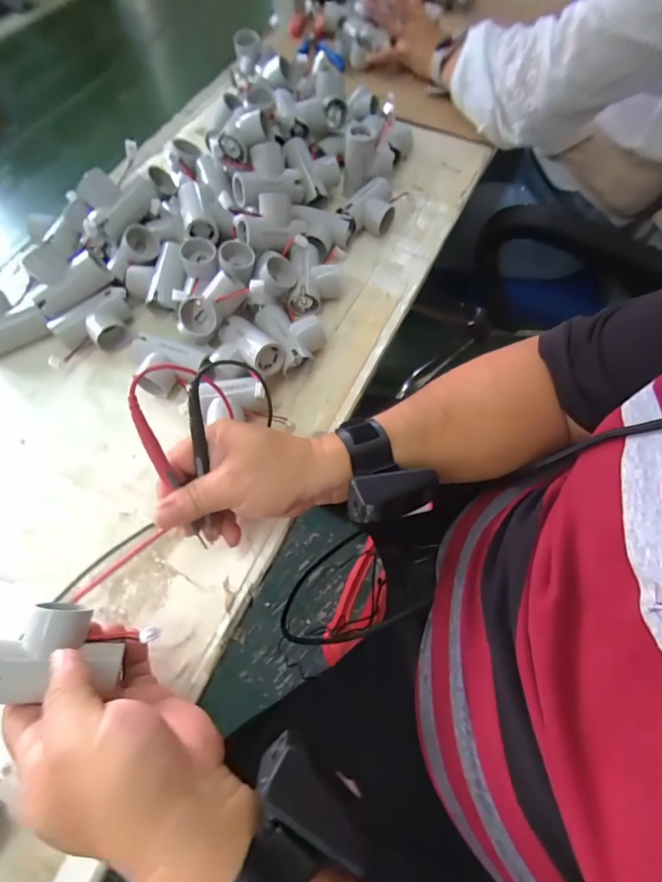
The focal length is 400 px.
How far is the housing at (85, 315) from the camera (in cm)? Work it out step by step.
Edge pixels: (52, 334), (126, 292)
Physical span ≈ 8.7 cm
Span in the image = √((126 − 52)² + (334 − 292)²) = 85 px
Depth = focal length × physical span ÷ span in the image = 400 × 8.7 ÷ 85 = 40.9 cm
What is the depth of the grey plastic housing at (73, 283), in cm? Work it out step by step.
Edge pixels: (39, 306), (103, 263)
Physical span ≈ 7.7 cm
Span in the image = √((103 − 39)² + (306 − 263)²) = 77 px
Depth = focal length × physical span ÷ span in the image = 400 × 7.7 ÷ 77 = 40.0 cm
